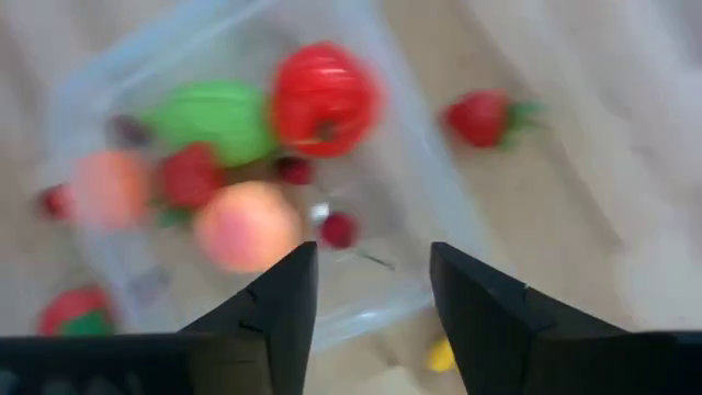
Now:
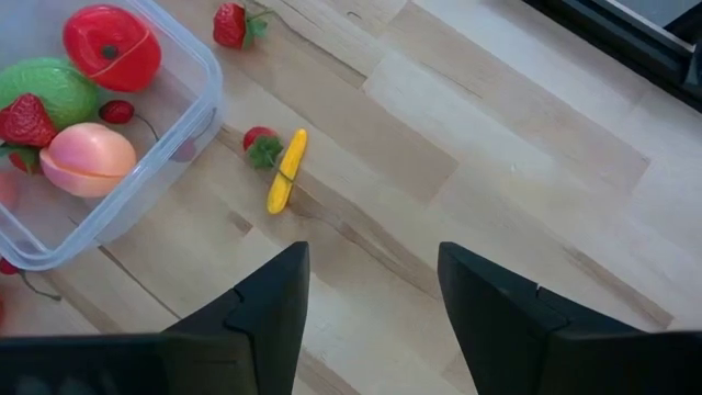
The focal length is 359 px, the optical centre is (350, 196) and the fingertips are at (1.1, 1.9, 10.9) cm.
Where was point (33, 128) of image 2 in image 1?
[198, 192]
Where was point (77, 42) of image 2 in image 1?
[287, 105]
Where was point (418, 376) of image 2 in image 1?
out of view
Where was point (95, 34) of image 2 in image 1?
[311, 100]
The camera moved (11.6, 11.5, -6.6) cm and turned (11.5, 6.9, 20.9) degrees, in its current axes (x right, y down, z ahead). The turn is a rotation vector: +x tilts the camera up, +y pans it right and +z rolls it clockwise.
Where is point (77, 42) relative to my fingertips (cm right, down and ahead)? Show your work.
Match in image 1: (287, 105)
Lens distortion: small
With the camera's turn undone = (287, 105) rotated by (-11.5, -6.9, -20.9) degrees = (228, 212)
Disparity in y = 212 − 42 = 170 px
Pixels from centre = 212 − 196 = 16 px
Depth = (focal length × move down − pixels from centre × move ahead) / disparity = (359 × 11.5 − 16 × (-6.6)) / 170 = (4128.5 − (-105.6)) / 170 = 4234.1 / 170 = 24.9 cm
Right of the camera ≈ -19.2 cm
Down from the camera ≈ -10.9 cm
Offset = (right, down, depth) − fingertips = (-19.2, -10.9, 24.9) − (1.1, 1.9, 10.9) = (-20.3, -12.8, 14.0) cm
Between the fingers? no
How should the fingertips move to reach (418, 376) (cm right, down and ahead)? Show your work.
Match in image 1: out of view, so can't triangulate
Estimated depth ≈ 25.0 cm
Right of the camera = (x − centre x) × depth / focal length = (418 − 350) × 25.0 / 359 = 4.7 cm
Down from the camera = (y − centre y) × depth / focal length = (376 − 196) × 25.0 / 359 = 12.5 cm
Offset = (right, down, depth) − fingertips = (4.7, 12.5, 25.0) − (1.1, 1.9, 10.9) = (3.6, 10.6, 14.1) cm
Between the fingers? no
